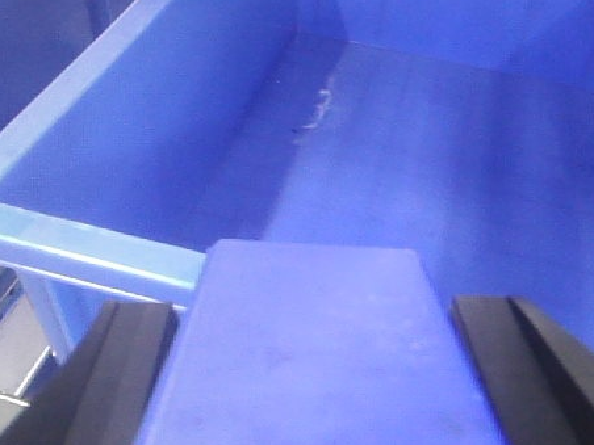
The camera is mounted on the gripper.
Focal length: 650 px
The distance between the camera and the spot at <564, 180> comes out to 53.0 centimeters.
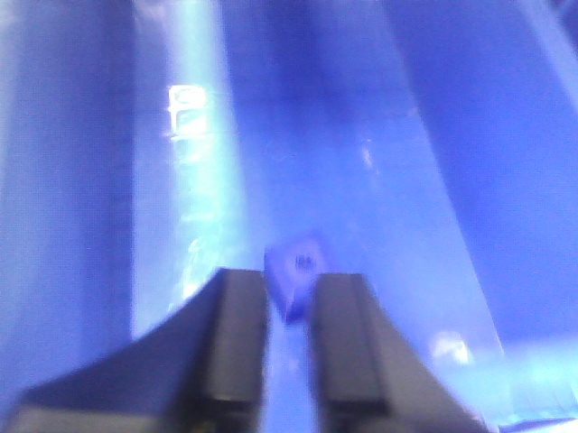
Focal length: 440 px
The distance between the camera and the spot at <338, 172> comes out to 42.2 centimeters.
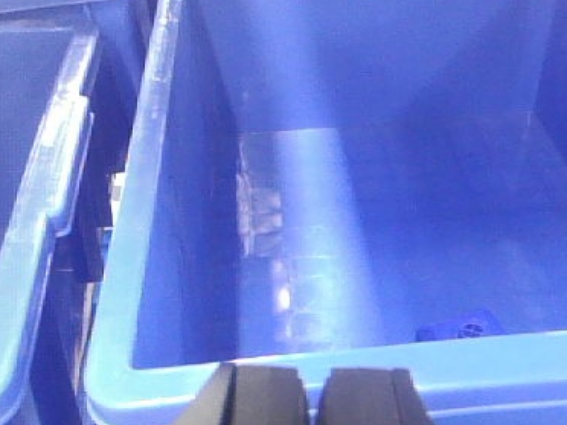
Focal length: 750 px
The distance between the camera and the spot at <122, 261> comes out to 33.0 centimeters.
